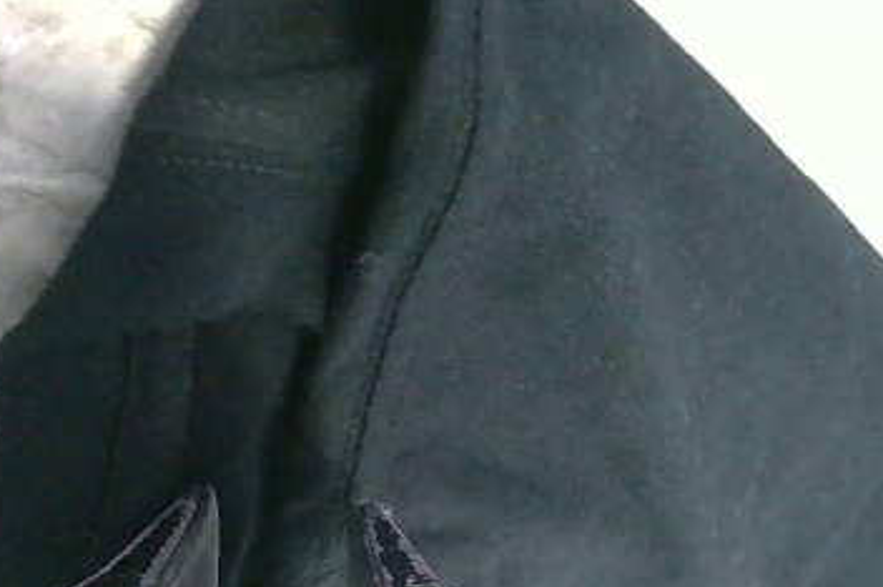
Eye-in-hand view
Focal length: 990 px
<question>What is the depth value of the black cloth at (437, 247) in mm?</question>
<answer>140 millimetres</answer>
<question>The black cloth left of the gripper?</question>
<answer>No</answer>
